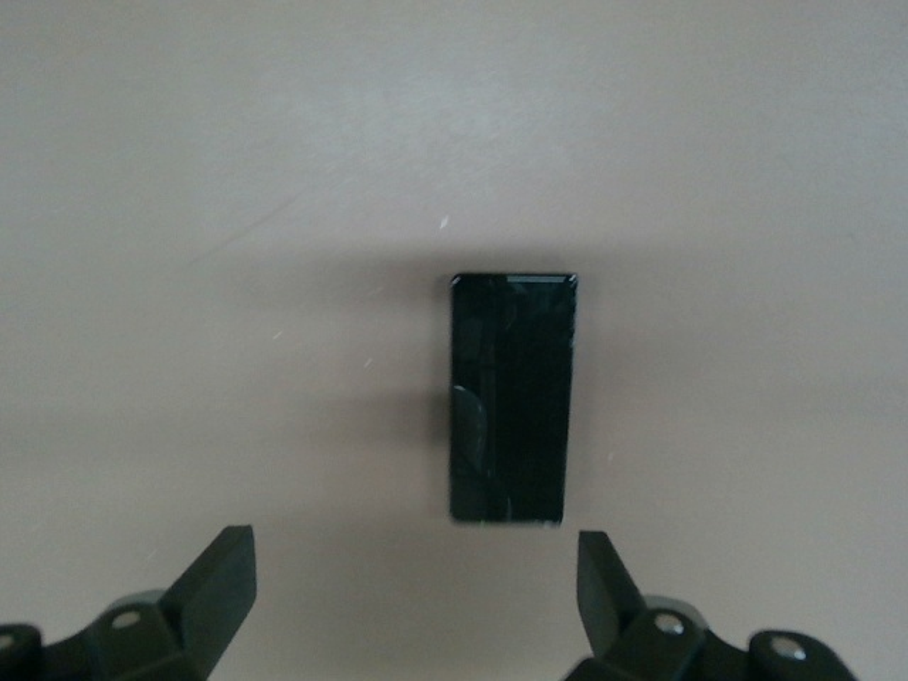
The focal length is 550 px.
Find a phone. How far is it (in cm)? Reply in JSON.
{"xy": [512, 319], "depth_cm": 31.3}
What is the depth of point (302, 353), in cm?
32.7
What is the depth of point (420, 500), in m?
0.35
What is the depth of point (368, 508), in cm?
35.3
